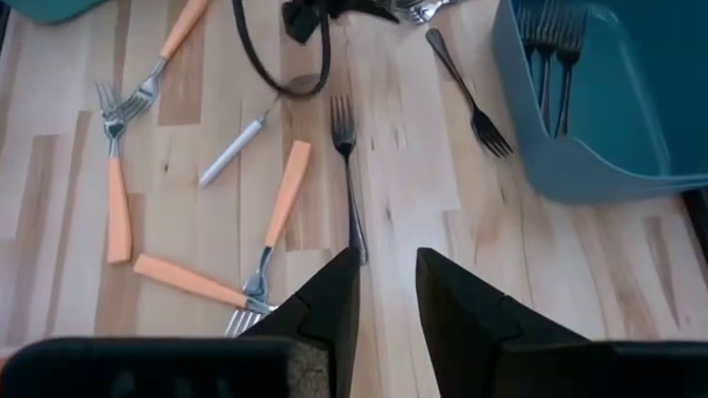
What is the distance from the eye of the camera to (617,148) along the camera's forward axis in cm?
38.6

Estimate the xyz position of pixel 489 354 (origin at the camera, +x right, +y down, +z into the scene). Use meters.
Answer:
(0.022, 0.025, 0.061)

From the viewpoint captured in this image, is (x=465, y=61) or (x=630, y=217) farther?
(x=465, y=61)

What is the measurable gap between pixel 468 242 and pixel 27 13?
536 millimetres

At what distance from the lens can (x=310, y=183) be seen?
0.381 meters

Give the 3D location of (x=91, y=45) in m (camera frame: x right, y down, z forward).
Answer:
(-0.303, -0.177, 0.431)

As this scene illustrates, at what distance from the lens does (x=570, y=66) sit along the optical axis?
0.415 m

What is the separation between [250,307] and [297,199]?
0.110 m

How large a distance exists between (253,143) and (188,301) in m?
0.167

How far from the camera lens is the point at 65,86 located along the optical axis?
41.4 cm

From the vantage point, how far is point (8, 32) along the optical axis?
1.429ft

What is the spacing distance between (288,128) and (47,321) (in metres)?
0.286

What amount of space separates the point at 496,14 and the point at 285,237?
0.326m

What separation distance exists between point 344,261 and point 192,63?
412mm

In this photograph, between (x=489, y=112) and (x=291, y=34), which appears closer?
(x=291, y=34)

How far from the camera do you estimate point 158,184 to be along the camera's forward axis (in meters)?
0.380

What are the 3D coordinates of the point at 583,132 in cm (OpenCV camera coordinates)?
(24.1, -7.0, 39.3)

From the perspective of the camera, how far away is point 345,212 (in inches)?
14.62

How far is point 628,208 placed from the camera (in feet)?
1.221

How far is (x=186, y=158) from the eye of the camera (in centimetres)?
38.9

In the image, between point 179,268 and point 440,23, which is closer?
point 179,268
